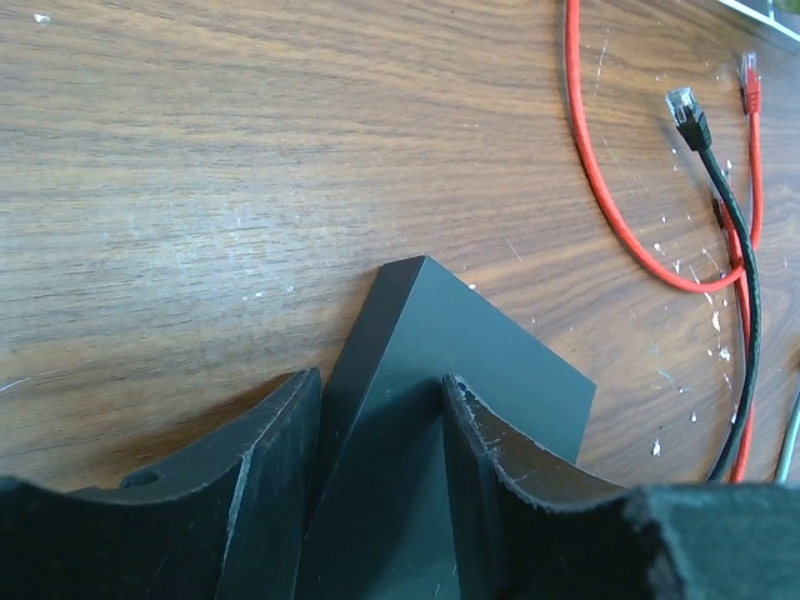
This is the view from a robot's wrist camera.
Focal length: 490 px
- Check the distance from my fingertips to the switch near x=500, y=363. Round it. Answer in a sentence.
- The distance from the fingertips to the switch near x=500, y=363 is 4 cm.
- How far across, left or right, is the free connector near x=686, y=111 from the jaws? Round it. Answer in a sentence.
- The lateral move that lines the hand up with the free connector near x=686, y=111 is 17 cm to the right.
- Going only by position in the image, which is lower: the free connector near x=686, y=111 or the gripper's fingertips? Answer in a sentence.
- The gripper's fingertips are lower in the image.
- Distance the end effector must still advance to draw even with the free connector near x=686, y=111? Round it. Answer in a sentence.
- Only counting the approach direction, the free connector near x=686, y=111 is forward of the fingertip plane by 19 cm.
